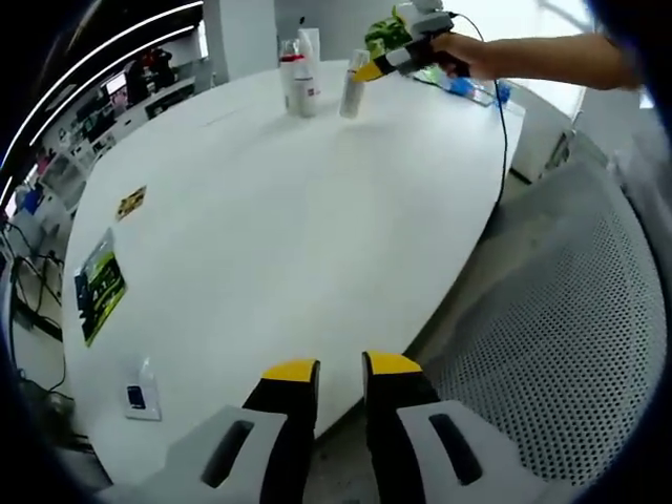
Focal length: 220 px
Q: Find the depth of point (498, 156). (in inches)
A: About 12.9 inches
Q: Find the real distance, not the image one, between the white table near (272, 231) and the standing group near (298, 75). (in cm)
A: About 30.3 centimetres
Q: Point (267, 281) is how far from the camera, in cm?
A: About 17.5 centimetres
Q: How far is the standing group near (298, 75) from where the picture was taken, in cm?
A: About 29.3 centimetres
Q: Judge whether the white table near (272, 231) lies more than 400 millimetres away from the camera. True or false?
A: False
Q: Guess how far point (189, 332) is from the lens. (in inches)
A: About 5.7 inches
